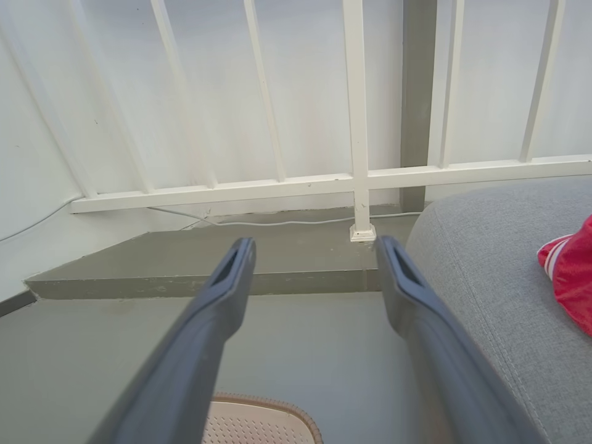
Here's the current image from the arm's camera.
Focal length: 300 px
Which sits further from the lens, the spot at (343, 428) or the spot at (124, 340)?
The spot at (124, 340) is farther.
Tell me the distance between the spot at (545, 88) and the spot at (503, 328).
Roughly 604 mm.
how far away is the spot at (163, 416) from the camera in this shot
About 56 mm from the camera.
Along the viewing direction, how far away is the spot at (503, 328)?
Looks like 259 mm.
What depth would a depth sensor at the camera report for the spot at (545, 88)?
Estimated at 595 mm.
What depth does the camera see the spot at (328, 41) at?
About 814 mm.
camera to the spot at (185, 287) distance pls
827 mm, roughly.
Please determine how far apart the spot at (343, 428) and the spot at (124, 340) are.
The distance is about 562 mm.
